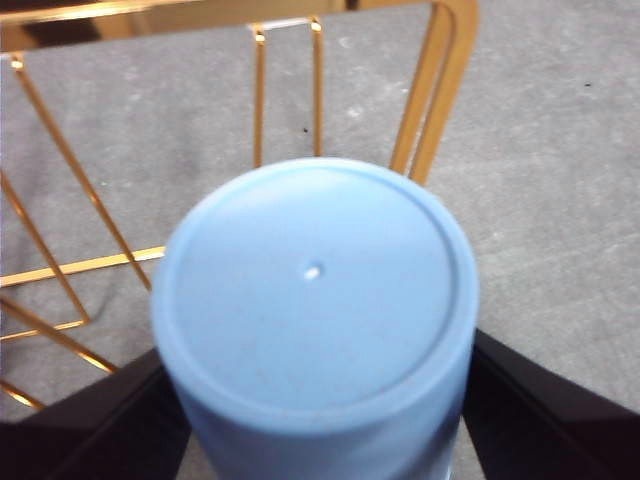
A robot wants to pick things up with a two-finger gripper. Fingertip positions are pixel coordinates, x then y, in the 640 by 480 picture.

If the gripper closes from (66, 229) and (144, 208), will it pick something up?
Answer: No

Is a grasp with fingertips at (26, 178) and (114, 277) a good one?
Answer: No

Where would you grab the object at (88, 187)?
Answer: [[64, 161], [141, 256]]

